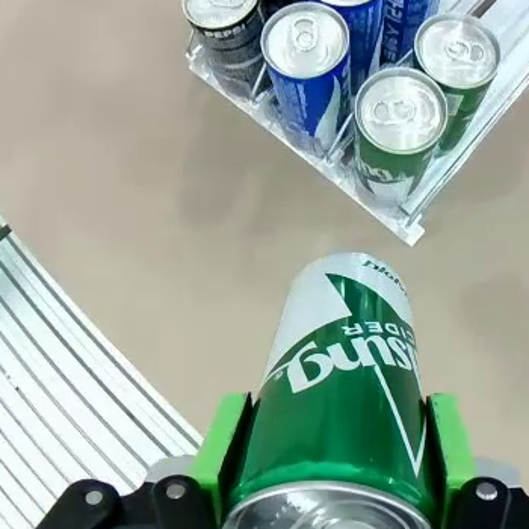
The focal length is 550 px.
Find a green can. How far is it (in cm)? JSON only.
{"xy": [333, 496], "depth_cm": 9.4}
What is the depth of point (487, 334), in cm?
41.5
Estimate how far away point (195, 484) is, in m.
0.104
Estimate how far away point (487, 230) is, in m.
0.423
